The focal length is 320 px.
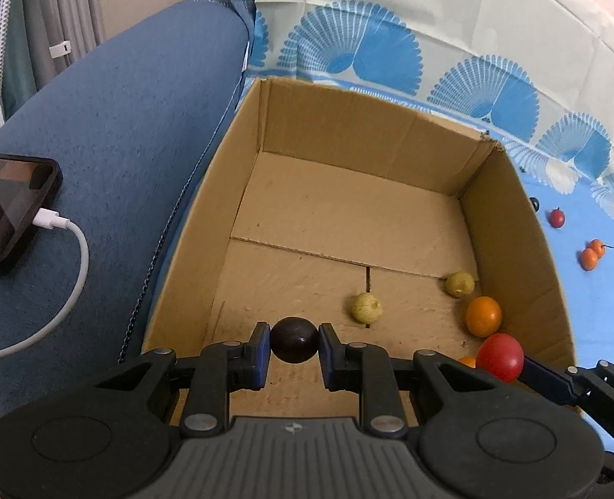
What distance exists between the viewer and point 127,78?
22.8 centimetres

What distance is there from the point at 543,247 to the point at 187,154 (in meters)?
0.34

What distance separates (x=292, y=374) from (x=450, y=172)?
286mm

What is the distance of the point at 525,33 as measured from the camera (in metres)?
0.39

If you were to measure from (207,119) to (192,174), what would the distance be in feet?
0.23

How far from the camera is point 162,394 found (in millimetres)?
73

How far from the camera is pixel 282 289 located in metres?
0.27

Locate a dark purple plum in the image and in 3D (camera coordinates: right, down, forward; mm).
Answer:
[295, 339], at (-5, 38, 131)

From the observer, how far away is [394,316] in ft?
0.89

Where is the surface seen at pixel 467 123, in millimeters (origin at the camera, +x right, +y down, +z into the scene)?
(312, -245, 524)

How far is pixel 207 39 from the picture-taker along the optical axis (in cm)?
33.4

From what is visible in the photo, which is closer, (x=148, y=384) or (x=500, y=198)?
(x=148, y=384)

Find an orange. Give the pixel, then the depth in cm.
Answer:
(482, 316), 25.2 cm

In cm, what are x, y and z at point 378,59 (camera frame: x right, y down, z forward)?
(12.9, -33.6, 48.0)

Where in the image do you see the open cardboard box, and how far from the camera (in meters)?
(339,116), 0.312 meters

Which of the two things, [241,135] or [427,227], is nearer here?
[241,135]

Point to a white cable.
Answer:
[76, 294]

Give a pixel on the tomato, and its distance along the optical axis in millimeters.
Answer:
[499,357], 141 millimeters

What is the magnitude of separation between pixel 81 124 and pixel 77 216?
86 millimetres

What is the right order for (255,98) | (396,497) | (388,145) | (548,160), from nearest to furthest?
(396,497) < (255,98) < (388,145) < (548,160)

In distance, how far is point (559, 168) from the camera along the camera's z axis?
0.53 m

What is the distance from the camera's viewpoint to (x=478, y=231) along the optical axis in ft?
1.06
